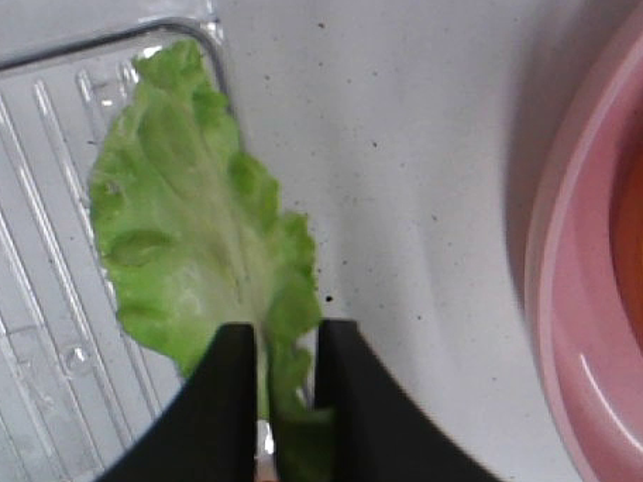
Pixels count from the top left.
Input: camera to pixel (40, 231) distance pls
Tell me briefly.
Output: Roughly 18.2 centimetres from the viewpoint.
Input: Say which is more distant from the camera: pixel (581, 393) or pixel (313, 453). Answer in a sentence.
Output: Pixel (581, 393) sits farther back.
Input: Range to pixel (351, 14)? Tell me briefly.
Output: 16.9 centimetres from the camera.
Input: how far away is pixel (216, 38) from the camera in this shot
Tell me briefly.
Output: Maybe 16.7 centimetres.
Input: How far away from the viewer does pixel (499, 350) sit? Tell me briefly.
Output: About 20.9 centimetres from the camera.
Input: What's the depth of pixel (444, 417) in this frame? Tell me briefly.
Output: Roughly 21.7 centimetres.
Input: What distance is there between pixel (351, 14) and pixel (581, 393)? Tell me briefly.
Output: 11.9 centimetres
